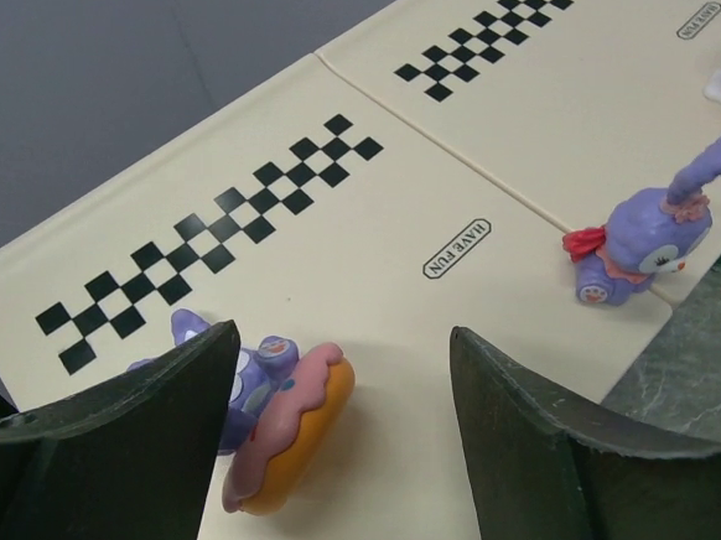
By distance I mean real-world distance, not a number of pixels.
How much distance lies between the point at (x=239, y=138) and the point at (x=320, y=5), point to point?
About 38.2 cm apart.
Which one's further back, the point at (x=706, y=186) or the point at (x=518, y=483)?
The point at (x=706, y=186) is the more distant one.
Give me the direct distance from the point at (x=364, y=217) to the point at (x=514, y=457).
Straight line: 16.8 cm.
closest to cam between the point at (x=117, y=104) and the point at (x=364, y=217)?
The point at (x=364, y=217), it seems.
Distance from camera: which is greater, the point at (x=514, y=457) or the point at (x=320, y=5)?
the point at (x=320, y=5)
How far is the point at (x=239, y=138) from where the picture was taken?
Roughly 26.6 cm.
